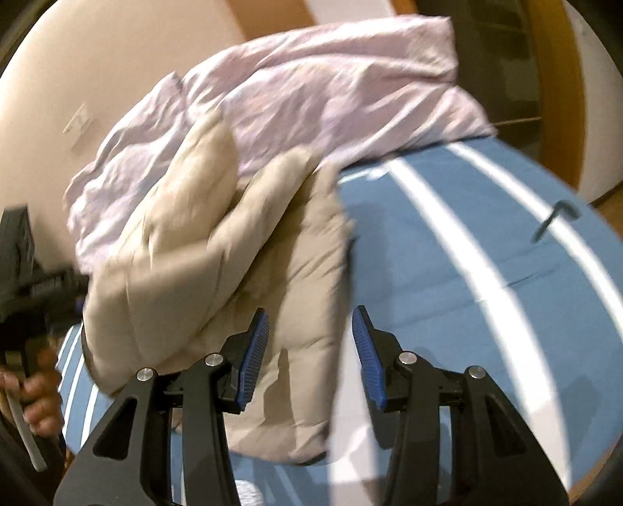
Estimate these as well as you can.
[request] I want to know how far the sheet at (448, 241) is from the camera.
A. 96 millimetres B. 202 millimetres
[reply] B
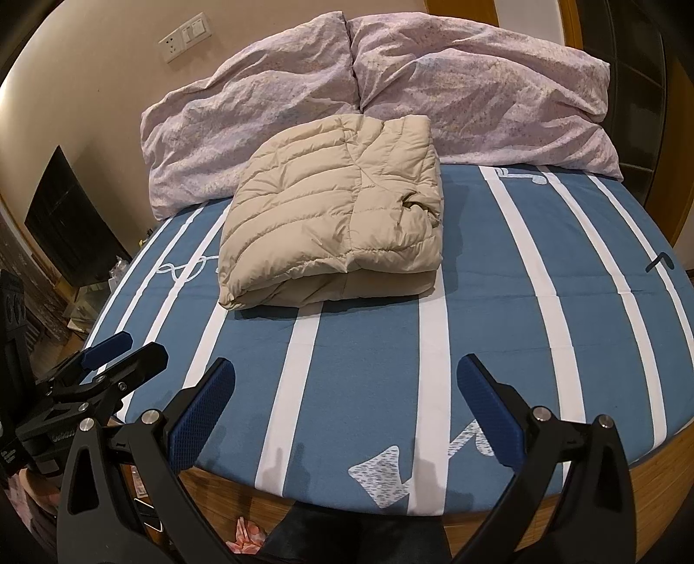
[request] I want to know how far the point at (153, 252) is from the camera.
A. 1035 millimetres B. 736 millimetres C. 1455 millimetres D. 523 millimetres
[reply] D
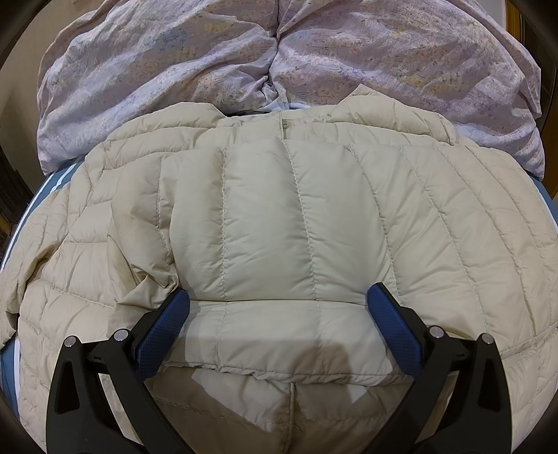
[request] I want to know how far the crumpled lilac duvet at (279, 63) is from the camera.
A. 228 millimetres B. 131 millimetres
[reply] A
